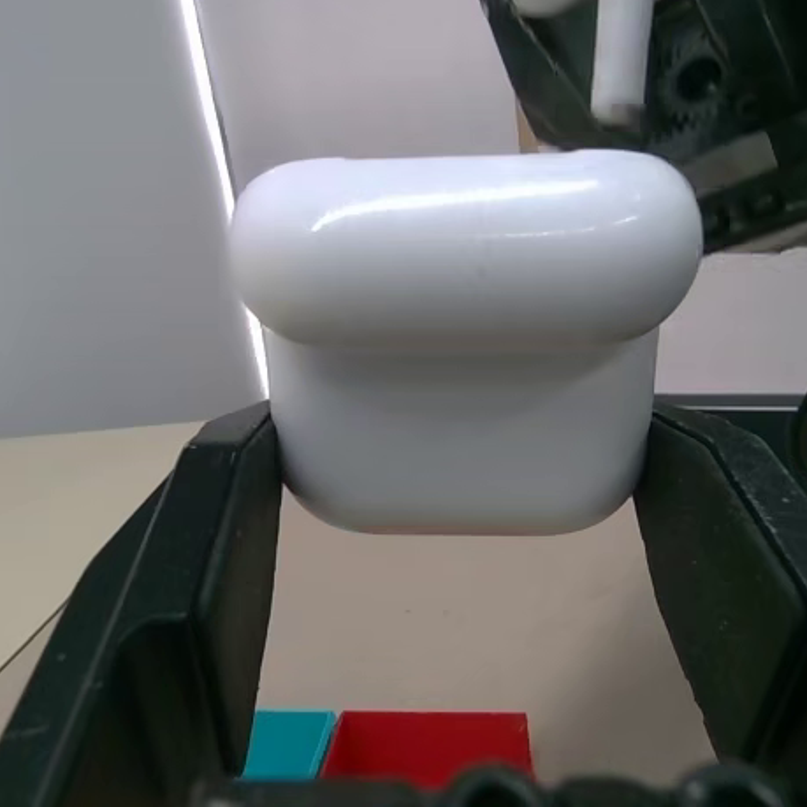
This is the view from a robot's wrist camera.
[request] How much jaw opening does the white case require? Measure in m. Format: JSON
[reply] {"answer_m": 0.046}
